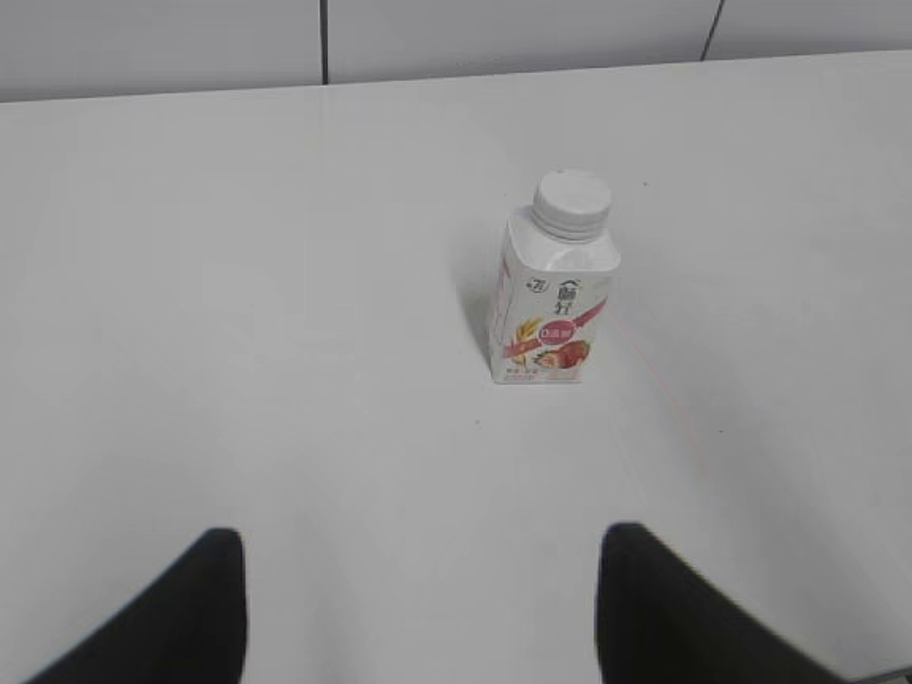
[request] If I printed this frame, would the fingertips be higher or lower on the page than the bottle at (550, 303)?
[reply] lower
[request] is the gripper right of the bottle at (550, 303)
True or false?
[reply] false
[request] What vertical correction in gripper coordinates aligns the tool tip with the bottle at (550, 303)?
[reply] down by 43 millimeters
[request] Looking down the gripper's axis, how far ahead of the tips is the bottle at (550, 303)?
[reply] ~283 millimeters
